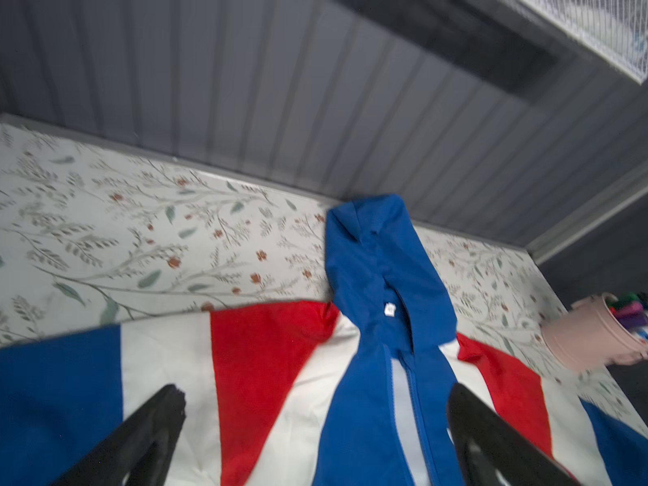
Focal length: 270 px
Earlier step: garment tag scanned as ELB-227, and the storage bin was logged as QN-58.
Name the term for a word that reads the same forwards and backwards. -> A palindrome
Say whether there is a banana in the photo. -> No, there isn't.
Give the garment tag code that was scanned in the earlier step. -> ELB-227
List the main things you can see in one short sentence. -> A color-block jacket, a pink cup holding pens, a floral-patterned surface, a grey ribbed panel, part of a white wire rack and dark gripper fingers are in view.
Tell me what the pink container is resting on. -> The floral-patterned surface
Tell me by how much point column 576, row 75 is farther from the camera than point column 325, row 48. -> 2.8 inches
